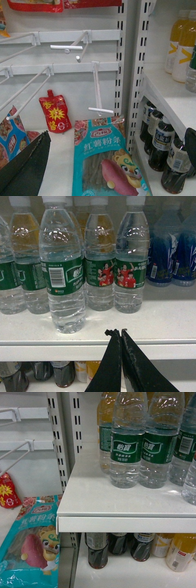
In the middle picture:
<question>What's the distance from my viewpoint to the white shelf near (173, 327)? Roughly is fine. Tell me briefly.</question>
<answer>31 centimeters, roughly.</answer>
<question>At what distance from the camera does the spot at pixel (45, 337) appear? Roughly is fine. Tell me briefly.</question>
<answer>About 29 centimeters from the camera.</answer>
<question>Estimate the true distance between the white shelf near (173, 327) and the spot at pixel (168, 240). Roughly is fine. Tell me briefly.</question>
<answer>Around 22 centimeters.</answer>
<question>Need the farther of the spot at pixel (44, 386) and the spot at pixel (101, 300) from the camera. Tell me briefly.</question>
<answer>the spot at pixel (44, 386)</answer>
<question>From the camera, how far is the spot at pixel (168, 240)? Roughly is fine. Tell me briefly.</question>
<answer>About 40 centimeters from the camera.</answer>
<question>How far is the spot at pixel (112, 229) from me, looking through this camera? Roughly is fine. Tell me briefly.</question>
<answer>Estimated at 30 centimeters.</answer>
<question>Estimate the distance from the camera to the spot at pixel (36, 246). Roughly is fine. Tell me briefly.</question>
<answer>Maybe 30 centimeters.</answer>
<question>If you measured straight from the spot at pixel (44, 386) to the spot at pixel (115, 237) with a ruler, what would you get? Roughly is fine. Tell me briefly.</question>
<answer>Best guess: 49 centimeters.</answer>
